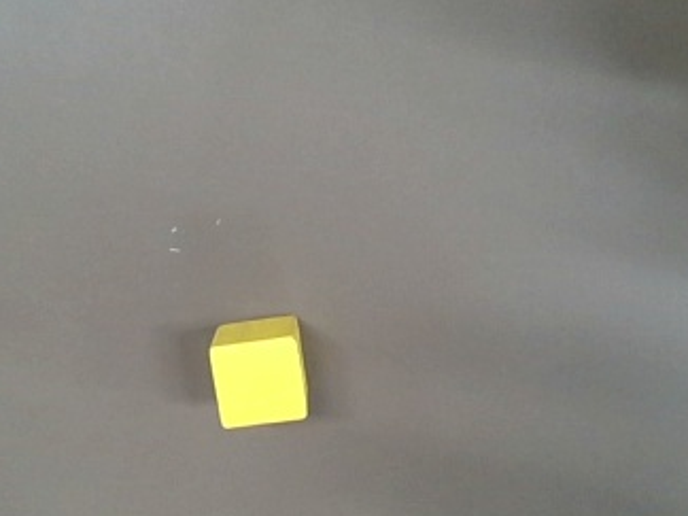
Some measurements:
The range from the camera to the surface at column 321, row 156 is 48.2 cm.
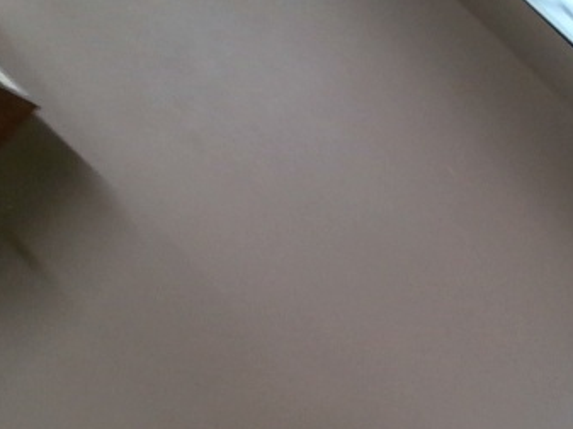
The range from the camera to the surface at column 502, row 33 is 59.2 cm.
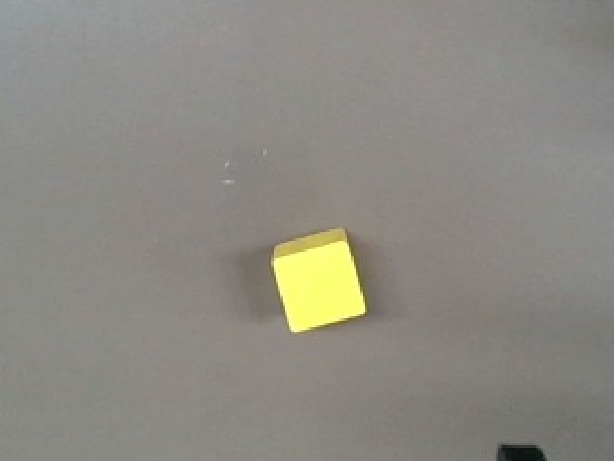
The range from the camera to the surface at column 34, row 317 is 60.1 cm.
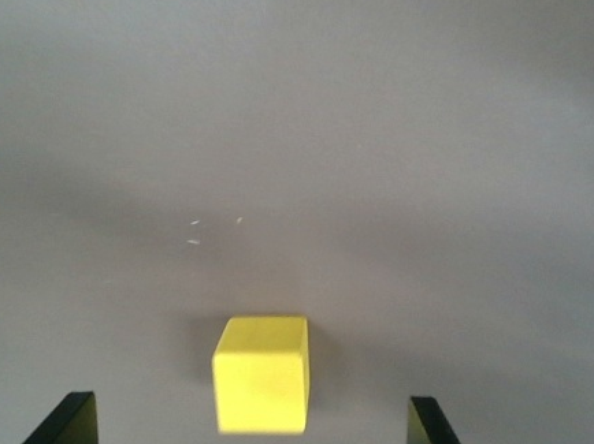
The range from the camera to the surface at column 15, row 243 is 33.4 cm.
